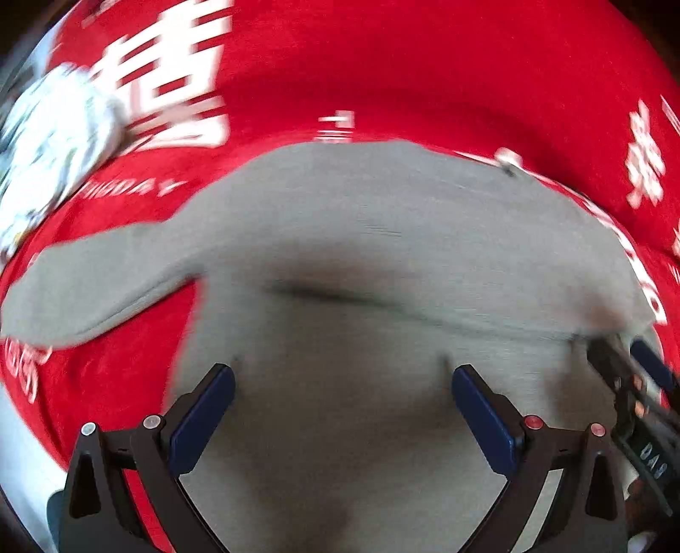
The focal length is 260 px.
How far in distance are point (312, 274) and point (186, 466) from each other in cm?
11.3

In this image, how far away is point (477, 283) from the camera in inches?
5.92

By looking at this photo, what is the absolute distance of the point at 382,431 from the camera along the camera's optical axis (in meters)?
0.10

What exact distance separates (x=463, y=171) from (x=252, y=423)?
0.29m

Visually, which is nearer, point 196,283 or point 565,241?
point 196,283

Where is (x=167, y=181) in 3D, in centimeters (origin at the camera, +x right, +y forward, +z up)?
(-22.1, 25.7, 13.8)

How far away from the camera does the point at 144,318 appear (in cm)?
14.2

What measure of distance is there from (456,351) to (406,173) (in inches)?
6.64

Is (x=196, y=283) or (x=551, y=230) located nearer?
(x=196, y=283)

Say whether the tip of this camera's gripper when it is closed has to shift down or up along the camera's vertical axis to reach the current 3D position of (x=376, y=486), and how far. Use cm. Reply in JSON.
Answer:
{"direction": "down", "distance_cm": 5.3}

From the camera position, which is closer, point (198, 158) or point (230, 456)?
point (230, 456)

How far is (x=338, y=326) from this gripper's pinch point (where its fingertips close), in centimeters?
1.7

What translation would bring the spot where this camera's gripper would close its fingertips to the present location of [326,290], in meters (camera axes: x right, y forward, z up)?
(-0.008, 0.009, 0.034)

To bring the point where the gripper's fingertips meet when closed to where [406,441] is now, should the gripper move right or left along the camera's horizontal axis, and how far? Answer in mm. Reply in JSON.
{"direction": "right", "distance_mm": 30}

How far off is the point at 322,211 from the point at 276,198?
3.9cm

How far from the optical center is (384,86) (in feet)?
0.81

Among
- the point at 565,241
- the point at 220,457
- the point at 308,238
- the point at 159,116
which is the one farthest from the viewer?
the point at 159,116

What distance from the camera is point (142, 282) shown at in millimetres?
136

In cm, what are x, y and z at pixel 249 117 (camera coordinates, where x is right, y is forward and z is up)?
(-13.8, 31.0, 25.6)

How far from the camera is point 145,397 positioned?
0.11 meters

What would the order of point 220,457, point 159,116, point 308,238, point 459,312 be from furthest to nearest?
point 159,116 > point 308,238 > point 459,312 > point 220,457

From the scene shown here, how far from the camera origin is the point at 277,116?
0.31 m

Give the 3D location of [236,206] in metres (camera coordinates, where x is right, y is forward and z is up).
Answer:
(-0.081, 0.181, 0.064)

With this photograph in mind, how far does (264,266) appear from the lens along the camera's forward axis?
5.66 inches

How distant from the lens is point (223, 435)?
10.1 centimetres

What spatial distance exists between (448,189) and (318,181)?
116mm

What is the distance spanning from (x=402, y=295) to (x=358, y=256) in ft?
0.12
